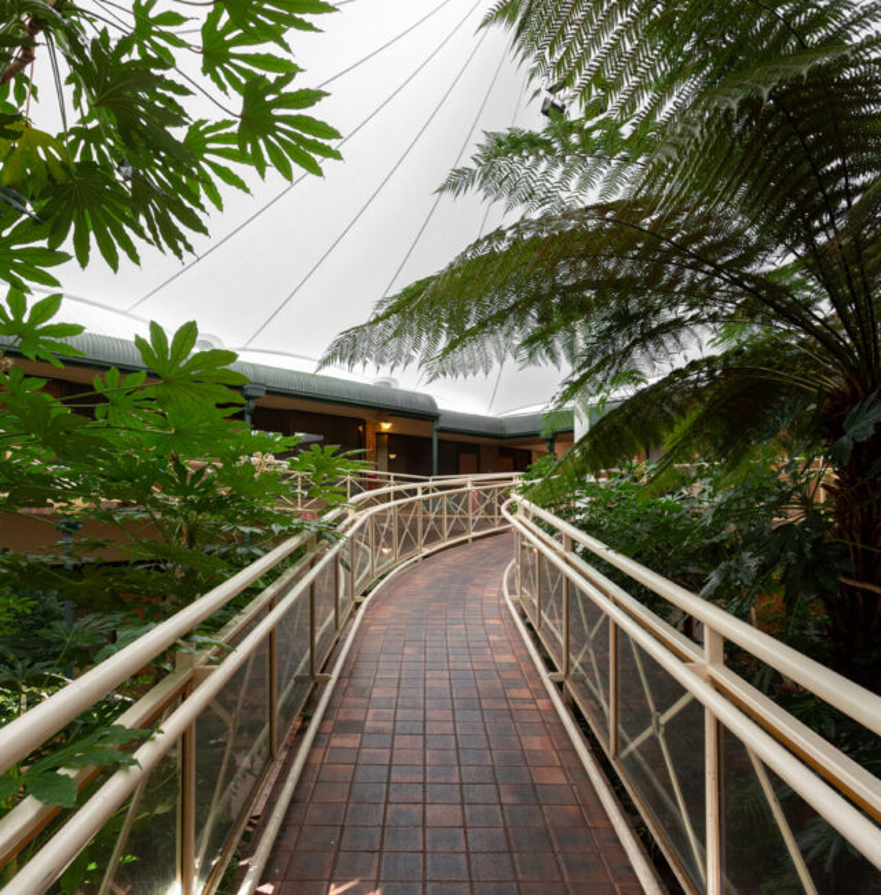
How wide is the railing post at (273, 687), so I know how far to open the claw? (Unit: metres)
0.05
